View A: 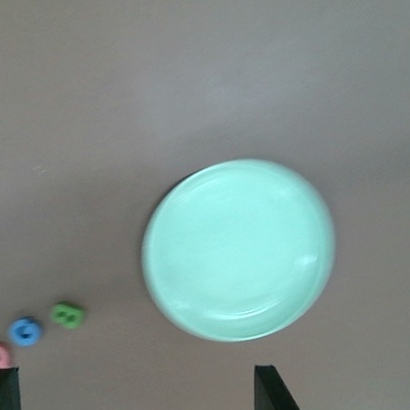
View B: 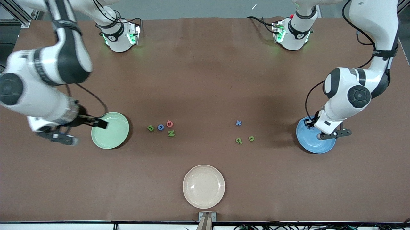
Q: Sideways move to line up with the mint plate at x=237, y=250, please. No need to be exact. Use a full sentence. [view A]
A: Measured sideways from the fingers, the position of the mint plate at x=237, y=250 is 97 millimeters right.
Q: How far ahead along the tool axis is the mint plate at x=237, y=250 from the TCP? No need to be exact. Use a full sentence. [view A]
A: Along where the gripper points, the separation between its tips and the mint plate at x=237, y=250 is 283 millimeters.
